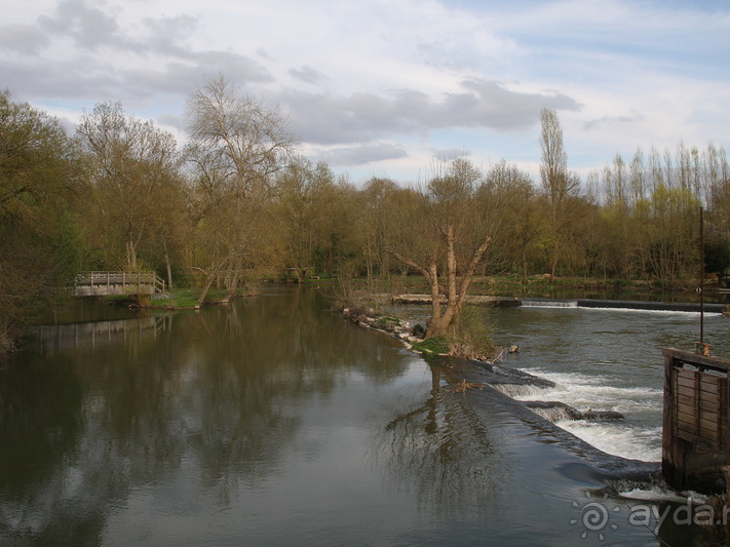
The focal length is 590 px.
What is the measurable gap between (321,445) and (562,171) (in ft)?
159

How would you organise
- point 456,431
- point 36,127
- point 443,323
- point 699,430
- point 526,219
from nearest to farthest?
point 699,430 → point 456,431 → point 36,127 → point 443,323 → point 526,219

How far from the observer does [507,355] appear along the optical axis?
1939 centimetres

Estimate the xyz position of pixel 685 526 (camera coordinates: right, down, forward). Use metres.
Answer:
(4.06, 3.21, 7.50)

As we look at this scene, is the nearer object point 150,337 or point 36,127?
point 36,127

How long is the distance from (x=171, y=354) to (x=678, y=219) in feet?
137

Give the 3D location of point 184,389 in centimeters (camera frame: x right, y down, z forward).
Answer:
(-447, 287, 1447)

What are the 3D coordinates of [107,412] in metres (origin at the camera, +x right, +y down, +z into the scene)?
(-5.56, 2.99, 12.59)

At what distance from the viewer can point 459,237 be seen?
66.6 ft

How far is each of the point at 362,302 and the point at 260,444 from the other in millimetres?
20221

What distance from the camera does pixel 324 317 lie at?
30.8 m

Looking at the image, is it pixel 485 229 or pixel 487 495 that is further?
pixel 485 229

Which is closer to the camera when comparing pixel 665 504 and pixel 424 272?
pixel 665 504

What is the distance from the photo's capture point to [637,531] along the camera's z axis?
292 inches

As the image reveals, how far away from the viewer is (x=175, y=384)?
1508cm

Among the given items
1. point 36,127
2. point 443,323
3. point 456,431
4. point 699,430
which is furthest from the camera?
point 443,323

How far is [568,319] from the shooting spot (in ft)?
94.8

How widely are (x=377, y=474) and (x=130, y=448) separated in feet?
14.4

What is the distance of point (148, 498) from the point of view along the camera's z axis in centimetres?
821

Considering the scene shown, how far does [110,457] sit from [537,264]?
51.9 metres

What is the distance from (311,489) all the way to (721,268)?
4667cm

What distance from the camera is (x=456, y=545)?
23.2 ft

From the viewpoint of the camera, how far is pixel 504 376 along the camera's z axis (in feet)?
52.6
